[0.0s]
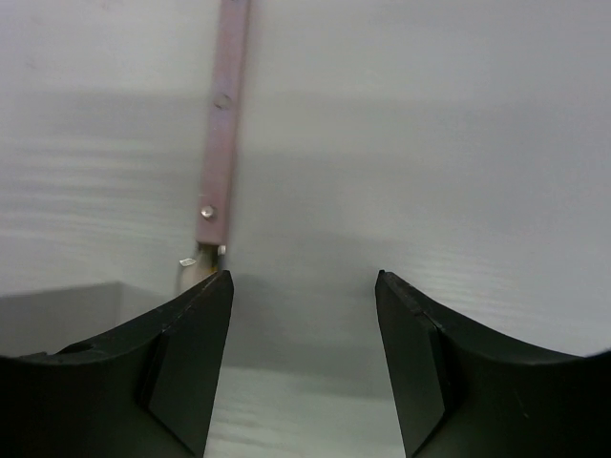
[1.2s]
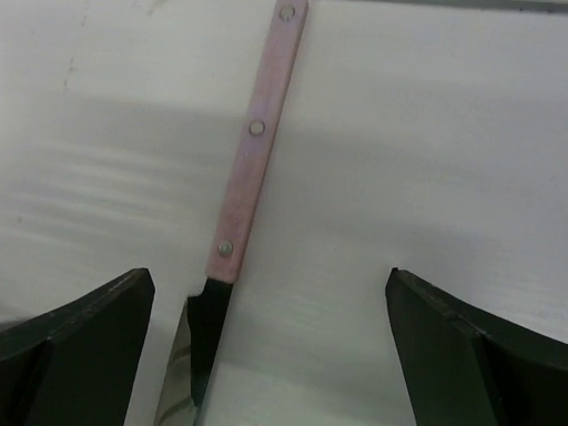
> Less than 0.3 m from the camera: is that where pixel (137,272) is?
Yes.
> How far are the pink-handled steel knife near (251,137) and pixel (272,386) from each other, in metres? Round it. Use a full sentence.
Between the pink-handled steel knife near (251,137) and pixel (272,386), the distance is 0.09 m.
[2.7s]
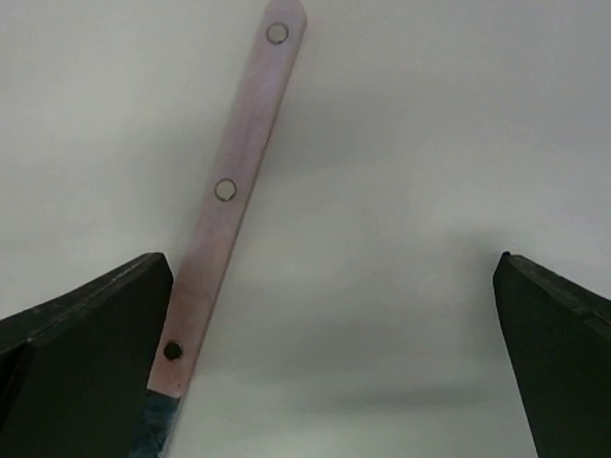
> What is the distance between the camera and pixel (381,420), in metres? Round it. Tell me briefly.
The distance between the lens and pixel (381,420) is 0.15 m.
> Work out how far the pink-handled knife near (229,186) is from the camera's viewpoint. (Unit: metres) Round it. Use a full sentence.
In this image, the depth of the pink-handled knife near (229,186) is roughly 0.16 m.
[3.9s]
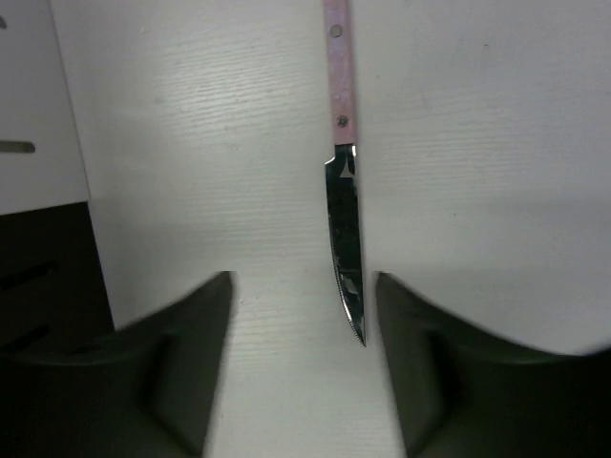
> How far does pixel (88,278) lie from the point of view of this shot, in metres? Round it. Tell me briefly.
The camera depth at pixel (88,278) is 0.22 m.
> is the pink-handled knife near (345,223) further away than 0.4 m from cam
No.
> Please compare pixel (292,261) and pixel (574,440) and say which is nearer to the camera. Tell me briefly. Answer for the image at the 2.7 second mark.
Depth-wise, of pixel (292,261) and pixel (574,440), the nearer is pixel (574,440).
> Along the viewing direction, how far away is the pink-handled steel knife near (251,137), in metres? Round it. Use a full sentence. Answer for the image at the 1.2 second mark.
The z-distance from the camera to the pink-handled steel knife near (251,137) is 0.17 m.
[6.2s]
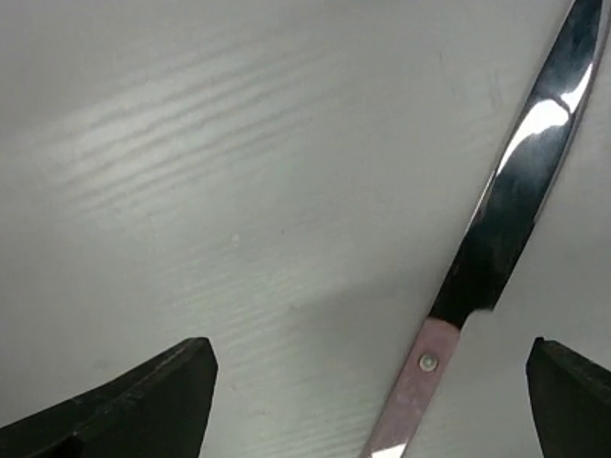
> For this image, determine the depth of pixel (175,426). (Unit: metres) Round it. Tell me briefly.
The depth of pixel (175,426) is 0.12 m.
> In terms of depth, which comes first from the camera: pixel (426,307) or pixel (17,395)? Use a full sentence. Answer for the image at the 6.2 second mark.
From the camera's viewpoint, the closer of pixel (426,307) and pixel (17,395) is pixel (426,307).
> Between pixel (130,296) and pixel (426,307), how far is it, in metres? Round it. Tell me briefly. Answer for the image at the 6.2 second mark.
Pixel (426,307) and pixel (130,296) are 0.09 m apart.
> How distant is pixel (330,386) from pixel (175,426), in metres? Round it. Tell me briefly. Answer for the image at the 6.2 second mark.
Between pixel (175,426) and pixel (330,386), the distance is 0.08 m.
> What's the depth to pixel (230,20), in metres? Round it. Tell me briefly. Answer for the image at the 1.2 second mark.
The camera depth at pixel (230,20) is 0.18 m.
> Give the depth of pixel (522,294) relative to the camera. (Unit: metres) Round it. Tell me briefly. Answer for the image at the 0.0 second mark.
The picture puts pixel (522,294) at a depth of 0.15 m.
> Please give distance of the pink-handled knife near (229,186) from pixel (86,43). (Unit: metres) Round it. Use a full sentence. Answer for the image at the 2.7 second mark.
Taking depth into account, the pink-handled knife near (229,186) and pixel (86,43) are 0.06 m apart.
